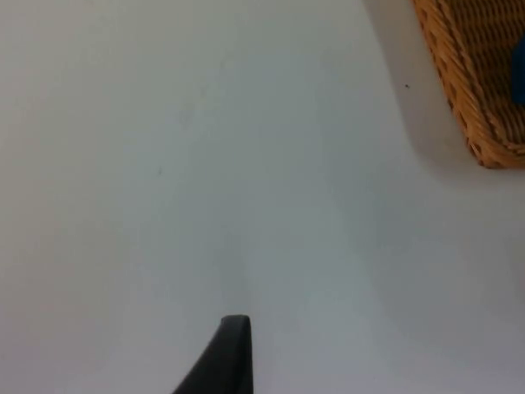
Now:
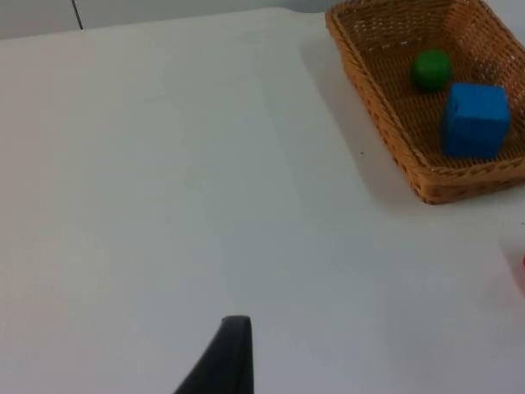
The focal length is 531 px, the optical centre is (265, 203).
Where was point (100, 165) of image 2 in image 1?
[70, 86]
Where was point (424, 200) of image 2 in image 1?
[481, 163]
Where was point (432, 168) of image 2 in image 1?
[509, 145]
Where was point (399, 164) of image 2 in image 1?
[455, 111]
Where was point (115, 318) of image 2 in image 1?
[100, 309]
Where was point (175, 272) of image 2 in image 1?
[171, 248]
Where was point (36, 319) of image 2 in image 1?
[2, 306]
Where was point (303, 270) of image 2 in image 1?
[326, 253]
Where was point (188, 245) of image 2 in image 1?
[187, 211]
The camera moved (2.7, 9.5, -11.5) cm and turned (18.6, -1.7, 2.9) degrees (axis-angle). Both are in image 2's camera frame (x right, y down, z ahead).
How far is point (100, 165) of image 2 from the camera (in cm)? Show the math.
Match in image 1: (70, 86)
Lens distortion: small
Corrected for the turn = (70, 86) rotated by (-18.6, 1.7, -2.9) degrees = (89, 270)
Shift in y = 270 - 165 = 105 px
Pixels from centre = 270 - 203 = 67 px
Depth = (focal length * move down - pixels from centre * move ahead) / shift = (531 * 9.5 - 67 * (-11.5)) / 105 = (5044.5 - (-770.5)) / 105 = 5815 / 105 = 55.4 cm
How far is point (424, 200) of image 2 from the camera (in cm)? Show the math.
Match in image 1: (481, 163)
Lens distortion: small
Corrected for the turn = (481, 163) rotated by (-18.6, 1.7, -2.9) degrees = (508, 327)
Shift in y = 327 - 200 = 127 px
Pixels from centre = 327 - 203 = 124 px
Depth = (focal length * move down - pixels from centre * move ahead) / shift = (531 * 9.5 - 124 * (-11.5)) / 127 = (5044.5 - (-1426)) / 127 = 6470.5 / 127 = 50.9 cm
